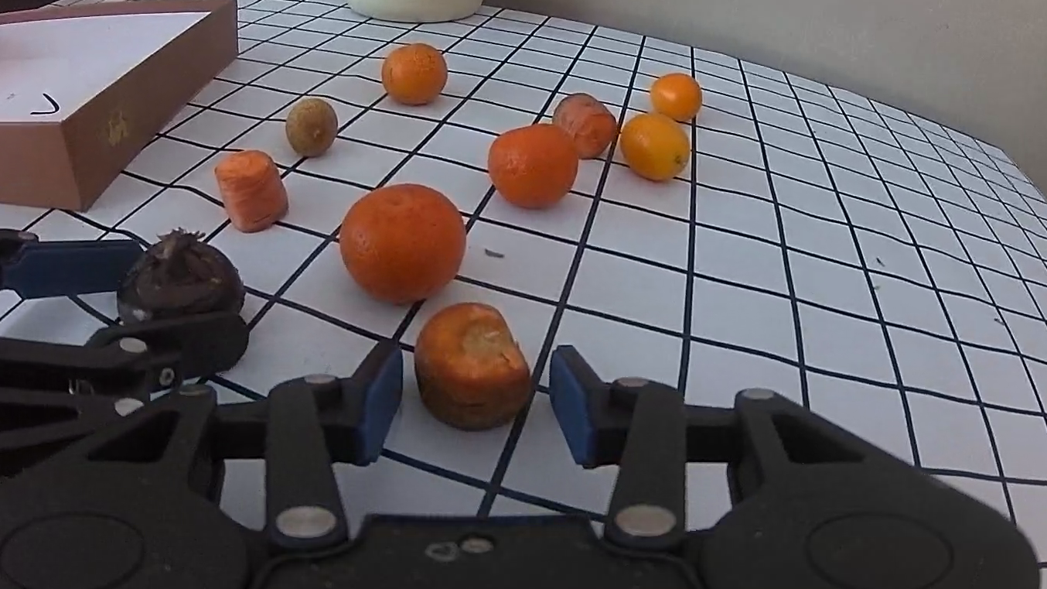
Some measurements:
[request] To crop the small brown round fruit at (312, 127) out of this picture while leaving the orange carrot chunk at (471, 364) in, which edge, left or right, should the crop come from?
[reply] left
[request] Dragging the open brown box at (112, 127) to the left in the image: toward the centre or away from the centre?
[reply] away from the centre
[request] Applying a synthetic depth-of-field filter focused right near the lens, which would lose more detail, the orange carrot chunk at (471, 364) or the small brown round fruit at (312, 127)?
[reply] the small brown round fruit
[request] If you swept your eyes down from the top edge of the picture, which of the orange carrot chunk at (471, 364) or the small brown round fruit at (312, 127) would you come to first?
[reply] the small brown round fruit
[request] If the small brown round fruit at (312, 127) were pushed straight toward the orange carrot chunk at (471, 364), which way would it move from the camera's view, left or right?
[reply] right
[request] Suppose the small brown round fruit at (312, 127) and the orange carrot chunk at (471, 364) were shifted, keeping their distances from the camera, so it looked straight through both. Which would be in front, the small brown round fruit at (312, 127) or the orange carrot chunk at (471, 364)?
[reply] the orange carrot chunk
